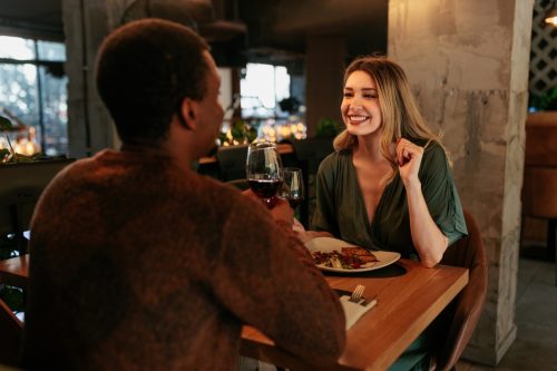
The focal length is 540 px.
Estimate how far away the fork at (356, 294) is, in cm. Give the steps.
Opposite edges: (360, 284), (355, 302)
Real size ~ 4.4 cm
Apparent size = sqrt((360 - 355)**2 + (302 - 284)**2) = 19 px
Depth = focal length * real size / apparent size = 540 * 4.4 / 19 = 125.1 cm
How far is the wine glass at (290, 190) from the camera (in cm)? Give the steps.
Opposite edges: (294, 167), (292, 208)
Real size ~ 10.8 cm
Apparent size = sqrt((294 - 292)**2 + (208 - 167)**2) = 41 px
Depth = focal length * real size / apparent size = 540 * 10.8 / 41 = 142.2 cm
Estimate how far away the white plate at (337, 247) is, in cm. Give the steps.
Opposite edges: (305, 241), (395, 262)
Real size ~ 28.6 cm
Apparent size = sqrt((395 - 305)**2 + (262 - 241)**2) = 92 px
Depth = focal length * real size / apparent size = 540 * 28.6 / 92 = 167.9 cm
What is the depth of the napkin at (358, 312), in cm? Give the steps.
Opposite edges: (340, 302), (377, 302)
Real size ~ 8.2 cm
Apparent size = 377 - 340 = 37 px
Depth = focal length * real size / apparent size = 540 * 8.2 / 37 = 119.7 cm
